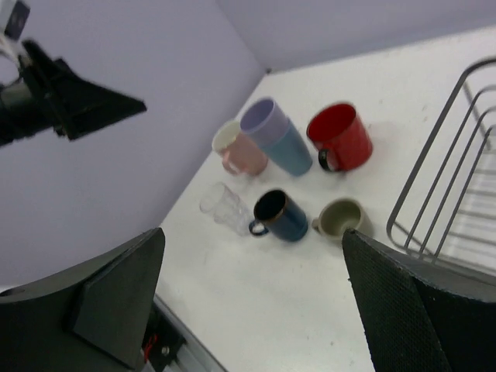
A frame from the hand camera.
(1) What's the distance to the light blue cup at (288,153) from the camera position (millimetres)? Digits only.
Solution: 545
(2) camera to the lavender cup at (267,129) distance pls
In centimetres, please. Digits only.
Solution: 50.4
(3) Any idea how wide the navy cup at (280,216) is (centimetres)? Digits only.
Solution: 8.7
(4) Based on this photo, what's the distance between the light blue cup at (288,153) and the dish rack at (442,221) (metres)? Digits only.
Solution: 0.263
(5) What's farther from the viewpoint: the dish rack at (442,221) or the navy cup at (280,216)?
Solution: navy cup
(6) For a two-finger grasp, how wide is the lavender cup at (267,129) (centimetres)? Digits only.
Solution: 7.1
